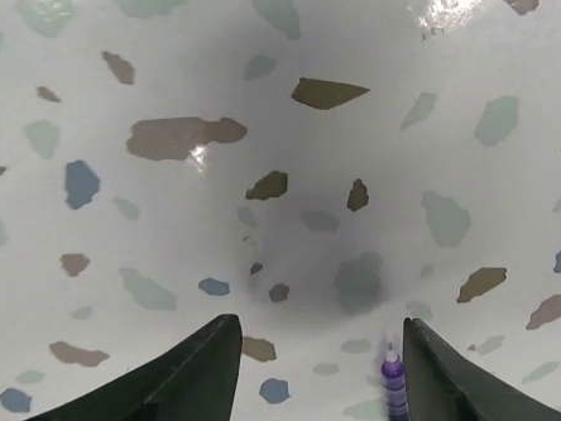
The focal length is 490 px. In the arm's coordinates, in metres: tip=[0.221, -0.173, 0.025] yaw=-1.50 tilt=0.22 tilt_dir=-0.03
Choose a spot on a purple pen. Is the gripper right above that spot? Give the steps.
Purple pen: pixel (392, 366)
Where the gripper would land: (321, 289)
Error right in the picture ≈ 0.025 m
Error up in the picture ≈ -0.040 m
Picture right, in the arm's axes = (cos(yaw), sin(yaw)) = (cos(-1.50), sin(-1.50)) = (0.071, -0.997)
Picture up, in the arm's axes = (-sin(yaw), cos(yaw)) = (0.997, 0.071)
Move = error right × picture right + error up × picture up = 0.025 × (0.071, -0.997) + (-0.040) × (0.997, 0.071) = (-0.038, -0.028) m
New position = tip + move = (0.221, -0.173) + (-0.038, -0.028) = (0.183, -0.201) m
Length of the move = √((-0.038)² + (-0.028)²) = 0.047 m
Lined up (within 0.02 m)? 0.047 ≥ 0.02, so no
